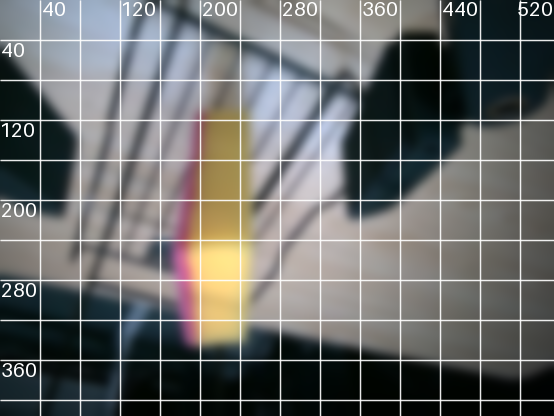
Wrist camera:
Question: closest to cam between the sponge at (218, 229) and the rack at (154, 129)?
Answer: the sponge

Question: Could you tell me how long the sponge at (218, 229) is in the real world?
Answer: 0.123 m

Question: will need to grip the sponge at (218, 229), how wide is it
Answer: 0.029 m

